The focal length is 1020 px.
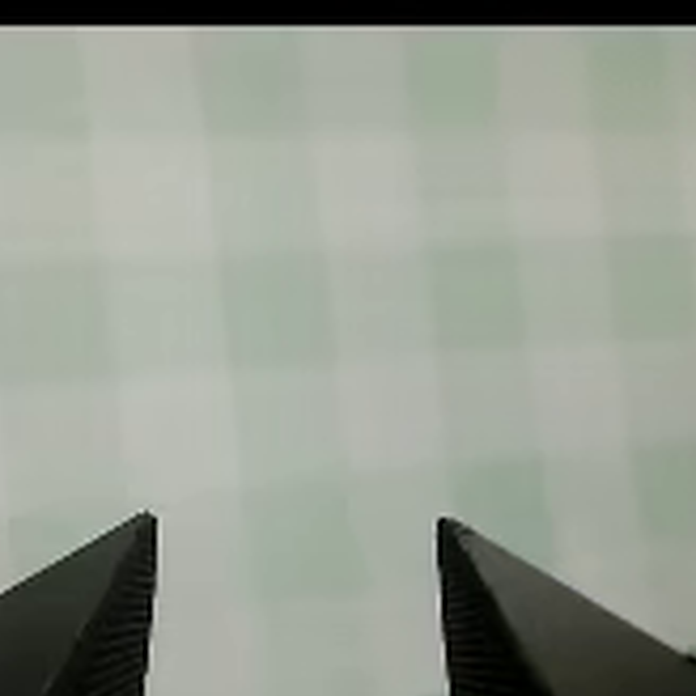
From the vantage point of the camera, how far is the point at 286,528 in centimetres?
34.8

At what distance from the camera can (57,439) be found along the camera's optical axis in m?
0.326

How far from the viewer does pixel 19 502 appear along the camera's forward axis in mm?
320

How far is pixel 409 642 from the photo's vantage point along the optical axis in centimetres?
35.8

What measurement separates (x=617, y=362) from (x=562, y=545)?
2.90 inches

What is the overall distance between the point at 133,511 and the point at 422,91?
18.3cm

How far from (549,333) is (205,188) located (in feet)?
0.456

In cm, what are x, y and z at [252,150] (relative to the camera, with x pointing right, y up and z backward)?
(-3.3, 6.8, -35.6)

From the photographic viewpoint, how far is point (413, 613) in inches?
14.18

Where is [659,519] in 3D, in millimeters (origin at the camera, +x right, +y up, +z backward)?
(121, -67, -396)

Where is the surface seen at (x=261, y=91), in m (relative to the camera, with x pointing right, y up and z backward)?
(-0.030, 0.089, -0.358)

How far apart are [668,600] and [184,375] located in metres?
0.206

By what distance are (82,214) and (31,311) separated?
0.120ft

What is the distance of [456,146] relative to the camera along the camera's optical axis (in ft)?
1.251

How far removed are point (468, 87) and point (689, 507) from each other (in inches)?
7.21

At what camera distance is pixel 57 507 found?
1.063 feet

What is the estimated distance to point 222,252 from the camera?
0.349m

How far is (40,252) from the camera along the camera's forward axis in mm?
330
